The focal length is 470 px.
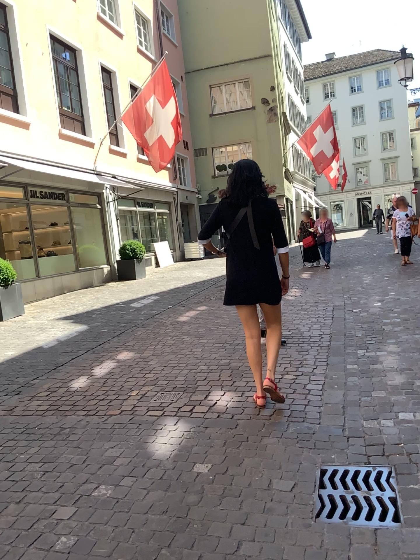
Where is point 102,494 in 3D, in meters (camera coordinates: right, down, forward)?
(-0.54, 1.09, 2.35)

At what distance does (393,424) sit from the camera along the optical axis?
2861mm

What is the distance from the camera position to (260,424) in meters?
3.04

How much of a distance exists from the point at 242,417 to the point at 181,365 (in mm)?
1426

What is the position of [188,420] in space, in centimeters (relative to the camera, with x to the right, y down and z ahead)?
(-15, 96, 318)

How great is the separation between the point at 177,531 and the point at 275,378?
2.01 meters

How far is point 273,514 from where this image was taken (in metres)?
2.11

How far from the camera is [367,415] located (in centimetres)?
304

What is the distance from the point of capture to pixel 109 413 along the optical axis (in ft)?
11.2

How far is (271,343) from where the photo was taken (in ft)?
10.9

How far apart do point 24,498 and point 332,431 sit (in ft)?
5.86

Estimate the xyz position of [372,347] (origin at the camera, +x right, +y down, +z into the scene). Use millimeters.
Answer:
(1526, 658, 4430)

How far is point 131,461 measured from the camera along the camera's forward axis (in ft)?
8.73

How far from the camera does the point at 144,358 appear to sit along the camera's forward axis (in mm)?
4859

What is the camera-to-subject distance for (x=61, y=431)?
3180 millimetres

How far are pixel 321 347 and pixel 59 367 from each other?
271 centimetres

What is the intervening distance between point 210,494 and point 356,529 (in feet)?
2.28
